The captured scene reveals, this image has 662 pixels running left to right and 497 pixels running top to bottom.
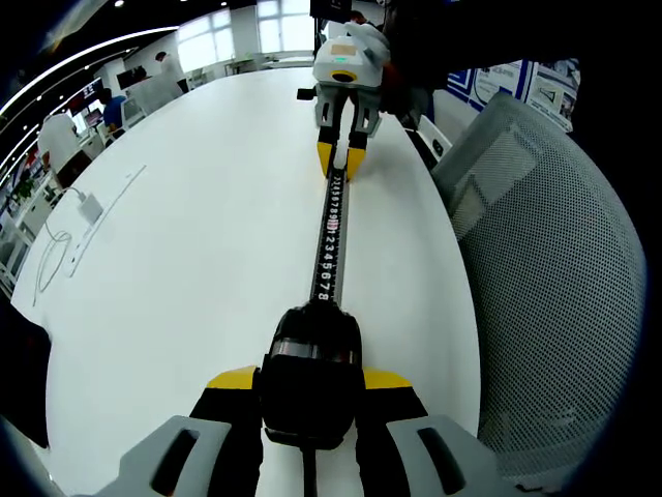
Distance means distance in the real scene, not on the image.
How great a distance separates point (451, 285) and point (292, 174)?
0.245m

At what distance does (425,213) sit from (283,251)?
18.0 cm

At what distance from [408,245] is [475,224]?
11.5 centimetres

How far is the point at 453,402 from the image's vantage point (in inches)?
5.29

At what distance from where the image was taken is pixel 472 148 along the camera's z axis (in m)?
0.236

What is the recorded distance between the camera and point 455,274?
8.01 inches

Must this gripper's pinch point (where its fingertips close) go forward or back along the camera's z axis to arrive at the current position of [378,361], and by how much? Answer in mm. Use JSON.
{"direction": "forward", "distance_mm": 44}

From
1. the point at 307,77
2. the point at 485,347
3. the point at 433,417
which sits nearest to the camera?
the point at 433,417

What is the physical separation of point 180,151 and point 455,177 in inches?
20.87

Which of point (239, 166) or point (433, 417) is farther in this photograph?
point (239, 166)

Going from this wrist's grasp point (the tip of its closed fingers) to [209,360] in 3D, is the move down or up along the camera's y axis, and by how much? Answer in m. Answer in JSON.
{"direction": "down", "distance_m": 0.023}

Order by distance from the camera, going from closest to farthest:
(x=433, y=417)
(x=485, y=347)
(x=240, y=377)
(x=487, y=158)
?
(x=433, y=417)
(x=240, y=377)
(x=485, y=347)
(x=487, y=158)

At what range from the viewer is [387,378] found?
8.8 cm

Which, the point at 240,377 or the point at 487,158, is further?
the point at 487,158

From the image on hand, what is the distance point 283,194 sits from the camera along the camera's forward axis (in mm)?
265

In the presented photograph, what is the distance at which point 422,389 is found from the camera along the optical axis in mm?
144

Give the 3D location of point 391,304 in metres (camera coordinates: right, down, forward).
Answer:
(0.064, 0.037, 0.186)

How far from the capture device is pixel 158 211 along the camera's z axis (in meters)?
0.256

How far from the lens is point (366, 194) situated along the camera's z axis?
10.50 inches

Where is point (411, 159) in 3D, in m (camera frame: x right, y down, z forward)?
(0.158, -0.177, 0.327)

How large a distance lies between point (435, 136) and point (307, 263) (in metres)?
0.618

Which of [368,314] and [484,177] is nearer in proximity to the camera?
[368,314]

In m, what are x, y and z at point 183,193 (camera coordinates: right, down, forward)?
(-0.205, -0.105, 0.275)

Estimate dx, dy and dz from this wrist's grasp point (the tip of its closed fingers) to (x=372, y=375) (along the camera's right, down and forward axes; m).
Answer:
(0.021, -0.007, -0.025)

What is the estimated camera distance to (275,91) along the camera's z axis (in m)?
0.608

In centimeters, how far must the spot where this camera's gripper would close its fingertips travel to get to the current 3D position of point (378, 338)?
7.0

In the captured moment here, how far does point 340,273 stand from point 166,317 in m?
0.177
